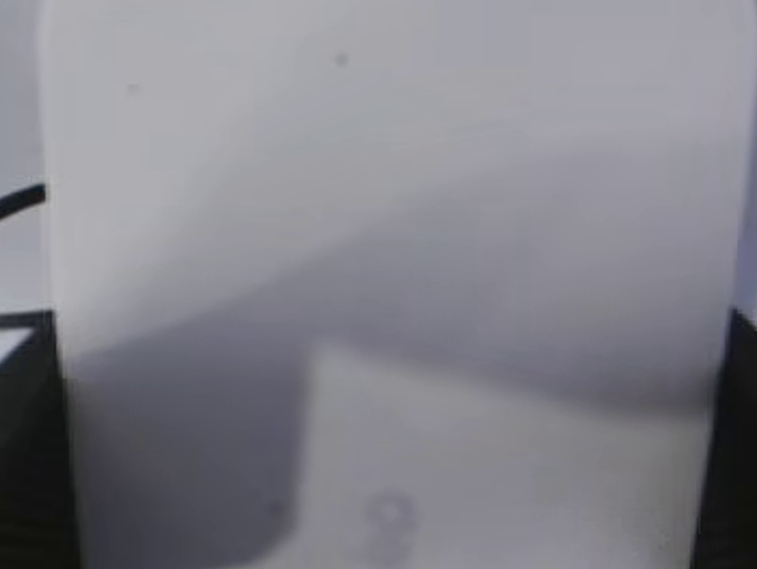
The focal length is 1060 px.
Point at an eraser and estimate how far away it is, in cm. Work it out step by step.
Pixel: (392, 128)
Edges: (50, 275), (734, 275)
Apparent size = 734 - 50 = 684 px
Actual size ≈ 6.2 cm
Distance = focal length × actual size / apparent size = 1060 × 6.2 / 684 = 9.6 cm
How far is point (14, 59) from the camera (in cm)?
12.6
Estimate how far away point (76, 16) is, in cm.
9.1
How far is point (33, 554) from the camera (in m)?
0.09
